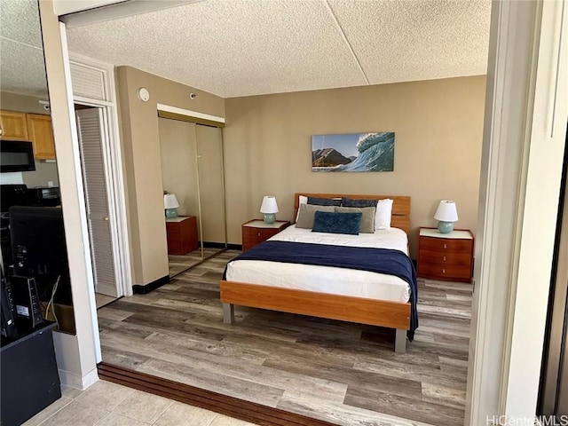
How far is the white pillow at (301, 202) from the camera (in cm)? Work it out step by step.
Edge pixels: (300, 195), (296, 223)
Physical size: about 40.8 cm
Size in the image = sqrt((300 - 296)^2 + (223 - 195)^2) = 28 px
Focal length: about 320 px
Distance = focal length * physical size / size in the image = 320 * 40.8 / 28 = 466.3 cm
